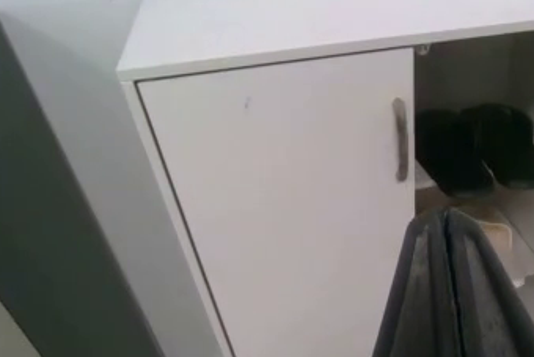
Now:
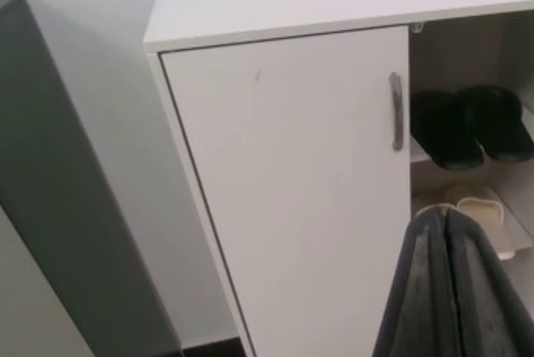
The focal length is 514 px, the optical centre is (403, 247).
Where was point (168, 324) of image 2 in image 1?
[158, 350]
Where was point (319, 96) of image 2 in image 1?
[315, 125]
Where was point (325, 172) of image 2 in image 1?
[322, 205]
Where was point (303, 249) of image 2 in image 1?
[299, 285]
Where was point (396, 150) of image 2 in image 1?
[400, 180]
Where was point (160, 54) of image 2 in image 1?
[137, 82]
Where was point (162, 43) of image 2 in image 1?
[139, 70]
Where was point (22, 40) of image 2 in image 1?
out of view
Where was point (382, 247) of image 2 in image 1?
[384, 281]
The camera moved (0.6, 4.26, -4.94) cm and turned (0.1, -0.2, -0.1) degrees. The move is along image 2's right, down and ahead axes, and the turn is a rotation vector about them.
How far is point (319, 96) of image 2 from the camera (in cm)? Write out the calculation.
Same point in image 1: (315, 125)
Lens distortion: small
With the camera's turn undone = (315, 125) rotated by (-0.1, 0.2, 0.1) degrees = (317, 126)
Disparity in y = 126 − 96 = 30 px
Pixels from centre = 126 − 247 = -121 px
Depth = (focal length × move down − pixels from centre × move ahead) ÷ disparity = (514 × 4.26 − (-121) × (-4.94)) ÷ 30 = (2189.64 − 597.74) ÷ 30 = 1591.9 ÷ 30 = 53.1 cm
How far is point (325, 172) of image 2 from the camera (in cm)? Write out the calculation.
Same point in image 1: (322, 205)
Lens distortion: small
With the camera's turn undone = (322, 205) rotated by (-0.1, 0.2, 0.1) degrees = (324, 206)
Disparity in y = 206 − 172 = 34 px
Pixels from centre = 206 − 247 = -41 px
Depth = (focal length × move down − pixels from centre × move ahead) ÷ disparity = (514 × 4.26 − (-41) × (-4.94)) ÷ 34 = (2189.64 − 202.54) ÷ 34 = 1987.1 ÷ 34 = 58.4 cm
